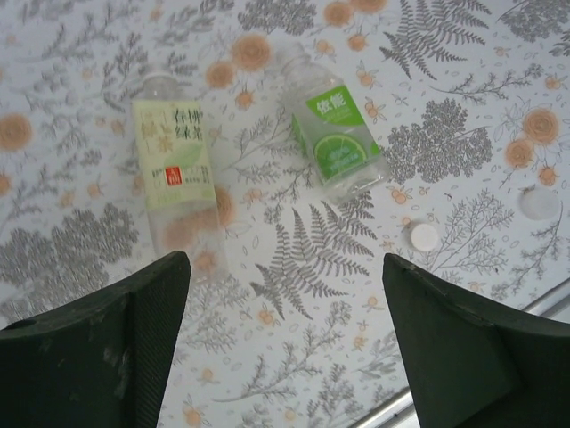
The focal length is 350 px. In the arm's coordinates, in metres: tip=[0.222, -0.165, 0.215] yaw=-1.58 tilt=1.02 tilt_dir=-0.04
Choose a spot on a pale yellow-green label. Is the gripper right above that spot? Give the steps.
Pale yellow-green label: at (174, 160)
Where the gripper would land: (276, 264)
Error right in the picture ~ -0.090 m
Error up in the picture ~ 0.087 m
Picture right, in the arm's axes = (cos(yaw), sin(yaw)) = (cos(-1.58), sin(-1.58)) = (-0.009, -1.000)
Picture up, in the arm's axes = (-sin(yaw), cos(yaw)) = (1.000, -0.009)
Move = error right * picture right + error up * picture up = -0.090 * (-0.009, -1.000) + 0.087 * (1.000, -0.009) = (0.088, 0.089) m
Target = tip + move = (0.222, -0.165) + (0.088, 0.089) = (0.310, -0.076) m
Length of the move = sqrt(0.088**2 + 0.089**2) = 0.125 m
Lined up (within 0.02 m)? 0.125 >= 0.02, so no
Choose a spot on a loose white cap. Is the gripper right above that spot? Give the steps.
Loose white cap: at (422, 236)
Where the gripper would land: (276, 264)
Error right in the picture ~ 0.146 m
Error up in the picture ~ 0.026 m
Picture right, in the arm's axes = (cos(yaw), sin(yaw)) = (cos(-1.58), sin(-1.58)) = (-0.009, -1.000)
Picture up, in the arm's axes = (-sin(yaw), cos(yaw)) = (1.000, -0.009)
Move = error right * picture right + error up * picture up = 0.146 * (-0.009, -1.000) + 0.026 * (1.000, -0.009) = (0.025, -0.146) m
Target = tip + move = (0.222, -0.165) + (0.025, -0.146) = (0.247, -0.311) m
Length of the move = sqrt(0.025**2 + (-0.146)**2) = 0.148 m
Lined up (within 0.02 m)? 0.148 >= 0.02, so no
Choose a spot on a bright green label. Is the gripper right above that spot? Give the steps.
Bright green label: at (334, 138)
Where the gripper would land: (276, 264)
Error right in the picture ~ 0.050 m
Error up in the picture ~ 0.108 m
Picture right, in the arm's axes = (cos(yaw), sin(yaw)) = (cos(-1.58), sin(-1.58)) = (-0.009, -1.000)
Picture up, in the arm's axes = (-sin(yaw), cos(yaw)) = (1.000, -0.009)
Move = error right * picture right + error up * picture up = 0.050 * (-0.009, -1.000) + 0.108 * (1.000, -0.009) = (0.108, -0.051) m
Target = tip + move = (0.222, -0.165) + (0.108, -0.051) = (0.330, -0.216) m
Length of the move = sqrt(0.108**2 + (-0.051)**2) = 0.119 m
Lined up (within 0.02 m)? 0.119 >= 0.02, so no
